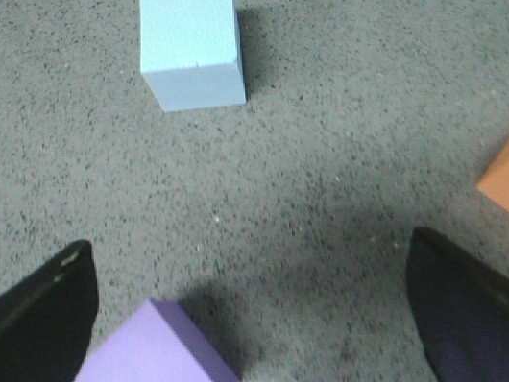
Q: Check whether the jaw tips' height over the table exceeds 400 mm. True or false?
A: false
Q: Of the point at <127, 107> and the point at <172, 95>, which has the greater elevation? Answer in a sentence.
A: The one that's higher is the point at <172, 95>.
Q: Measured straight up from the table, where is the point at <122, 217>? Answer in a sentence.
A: Relative to the table, the height of the point at <122, 217> is 0 mm.
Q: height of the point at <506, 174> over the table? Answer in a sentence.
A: The point at <506, 174> is 41 mm above the table.
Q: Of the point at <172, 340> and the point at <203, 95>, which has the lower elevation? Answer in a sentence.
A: The one that's lower is the point at <203, 95>.
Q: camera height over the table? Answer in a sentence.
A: The camera is 306 mm above the table.
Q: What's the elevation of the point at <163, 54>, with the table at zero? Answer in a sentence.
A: The point at <163, 54> is 60 mm above the table.
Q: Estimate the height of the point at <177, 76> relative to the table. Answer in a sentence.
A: Relative to the table, the height of the point at <177, 76> is 51 mm.
